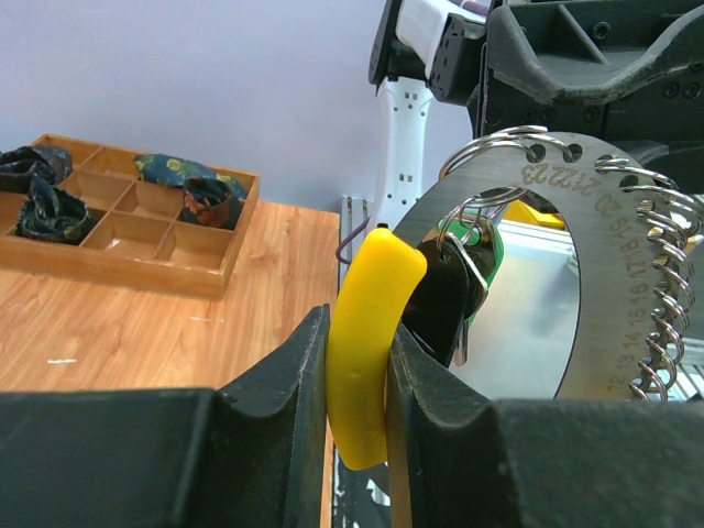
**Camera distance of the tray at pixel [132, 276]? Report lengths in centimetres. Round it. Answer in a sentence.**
The tray at pixel [132, 276] has a depth from the camera of 54 cm.

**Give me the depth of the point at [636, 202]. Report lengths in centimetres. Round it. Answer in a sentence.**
Seen from the camera, the point at [636, 202] lies at a depth of 10 cm.

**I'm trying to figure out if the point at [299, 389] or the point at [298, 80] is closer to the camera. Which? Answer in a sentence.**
Of the point at [299, 389] and the point at [298, 80], the camera is closer to the point at [299, 389].

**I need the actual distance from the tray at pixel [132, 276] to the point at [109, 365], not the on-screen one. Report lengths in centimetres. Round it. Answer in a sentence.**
The point at [109, 365] lies at a distance from the tray at pixel [132, 276] of about 12 cm.

